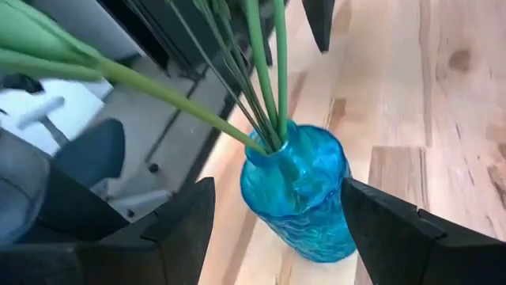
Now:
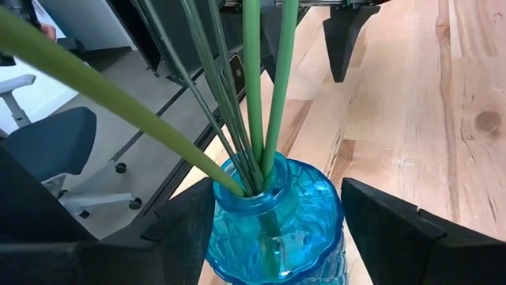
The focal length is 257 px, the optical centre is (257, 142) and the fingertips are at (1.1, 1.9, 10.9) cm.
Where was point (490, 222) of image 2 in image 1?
[456, 142]
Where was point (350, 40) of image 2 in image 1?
[328, 13]
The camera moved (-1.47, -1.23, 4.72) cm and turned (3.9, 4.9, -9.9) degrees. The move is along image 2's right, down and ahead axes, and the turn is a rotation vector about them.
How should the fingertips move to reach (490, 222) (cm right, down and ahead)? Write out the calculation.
In image 1: (456, 142)
Lens distortion: small
Corrected for the turn = (456, 142) rotated by (-3.9, -4.9, 9.9) degrees = (420, 190)
Disparity in x = 420 - 490 = -70 px
Pixels from centre = 420 - 257 = 163 px
Depth = (focal length · move right - pixels from centre · move ahead) / disparity = (257 · (-1.47) - 163 · 4.72) / (-70) = (-377.79 - 769.36) / (-70) = -1147.15 / (-70) = 16.4 cm
Right of the camera ≈ 15.0 cm
Down from the camera ≈ 5.2 cm
From the fingertips = (right, down, depth) - fingertips = (15.0, 5.2, 16.4) - (1.1, 1.9, 10.9) = (13.9, 3.3, 5.5) cm
Between the fingers? no
